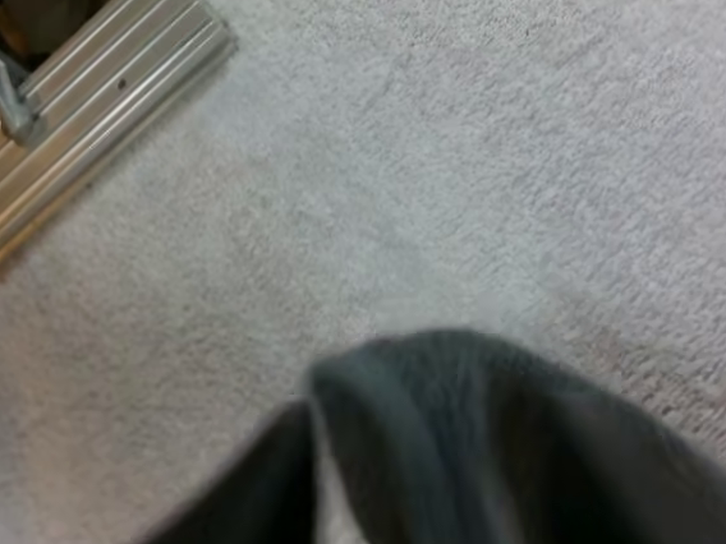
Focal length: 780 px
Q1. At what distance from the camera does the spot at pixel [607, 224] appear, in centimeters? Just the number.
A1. 29.6

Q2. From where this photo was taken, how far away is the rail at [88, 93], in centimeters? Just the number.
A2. 38.4

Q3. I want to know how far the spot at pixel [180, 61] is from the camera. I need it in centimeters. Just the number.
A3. 38.3

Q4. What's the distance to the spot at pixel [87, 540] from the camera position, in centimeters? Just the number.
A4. 34.7

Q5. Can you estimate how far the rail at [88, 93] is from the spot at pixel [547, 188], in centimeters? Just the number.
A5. 22.5

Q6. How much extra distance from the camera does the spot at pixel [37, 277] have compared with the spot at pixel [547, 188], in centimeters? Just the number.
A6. 9.8

